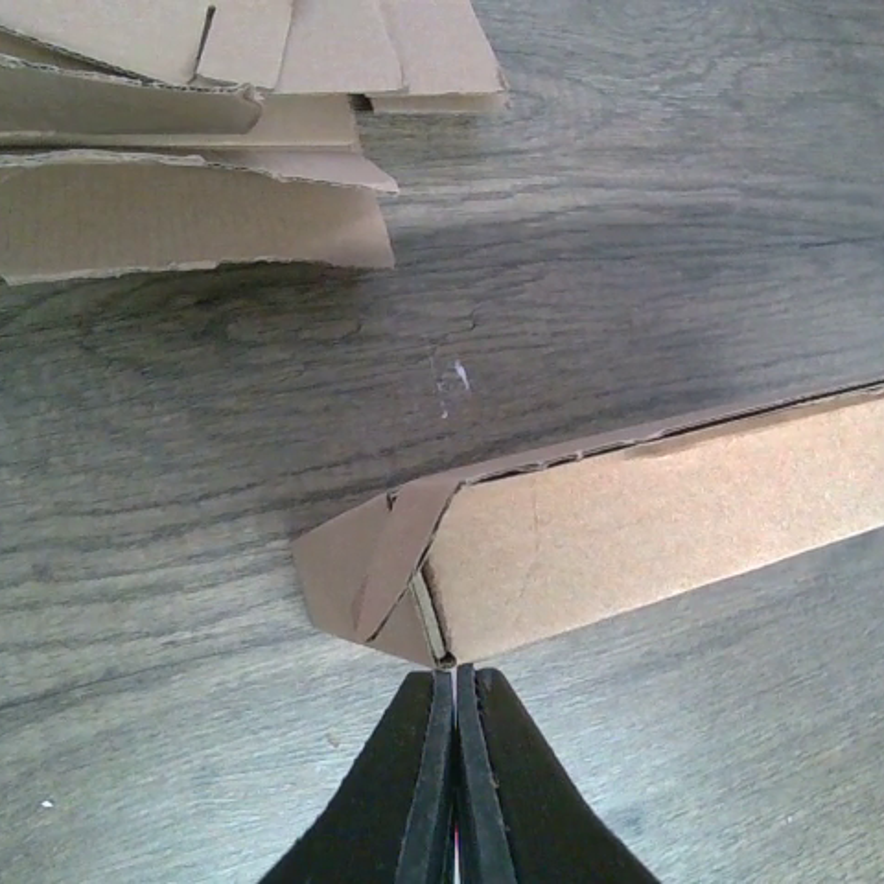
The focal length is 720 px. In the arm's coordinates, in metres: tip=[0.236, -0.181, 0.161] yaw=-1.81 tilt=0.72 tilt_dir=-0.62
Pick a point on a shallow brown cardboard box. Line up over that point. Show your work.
Shallow brown cardboard box: pixel (483, 560)
Spot straight below the gripper: (311, 655)
Offset right in the image: about 0.010 m
Offset up in the image: about 0.021 m
Image right, in the arm's axes = (cos(yaw), sin(yaw)) = (cos(-1.81), sin(-1.81)) = (-0.237, -0.972)
Image up, in the arm's axes = (-sin(yaw), cos(yaw)) = (0.972, -0.237)
Move = offset right * image right + offset up * image up = 0.010 * (-0.237, -0.972) + 0.021 * (0.972, -0.237) = (0.018, -0.015) m
Target = tip + move = (0.236, -0.181) + (0.018, -0.015) = (0.254, -0.196) m
Distance to move = sqrt(0.018^2 + (-0.015)^2) = 0.023 m
Lined up before moving (within 0.02 m)? 0.023 >= 0.02, so no
